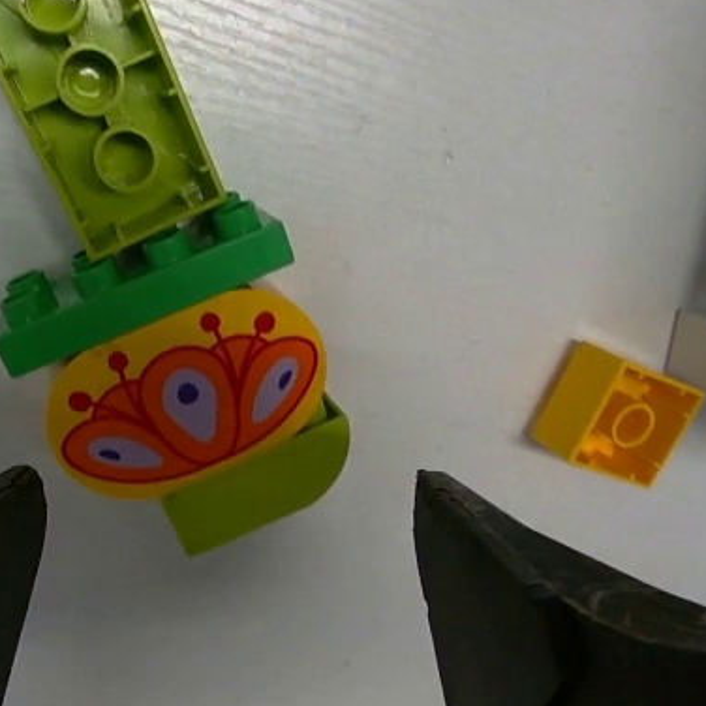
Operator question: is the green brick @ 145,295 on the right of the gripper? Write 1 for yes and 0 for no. 0
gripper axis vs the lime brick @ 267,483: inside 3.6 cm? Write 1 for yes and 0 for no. 1
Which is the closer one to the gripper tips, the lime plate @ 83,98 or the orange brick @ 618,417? The nearer one: the lime plate.
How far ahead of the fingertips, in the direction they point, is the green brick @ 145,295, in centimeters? Looks like 3.0 cm.
